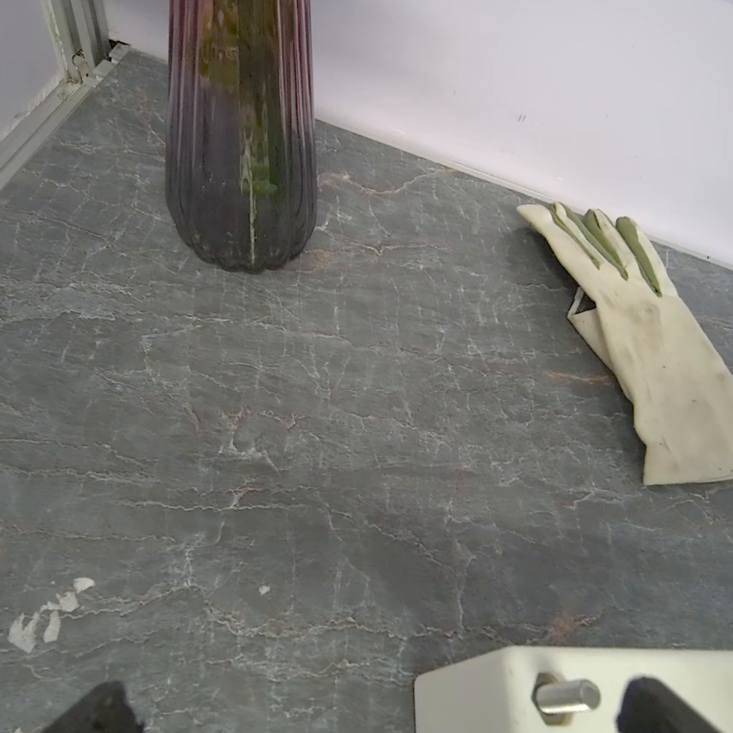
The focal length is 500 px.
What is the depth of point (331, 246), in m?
0.385
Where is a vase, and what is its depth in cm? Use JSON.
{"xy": [239, 33], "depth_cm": 25.1}
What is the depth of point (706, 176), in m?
0.456
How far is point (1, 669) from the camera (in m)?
0.222
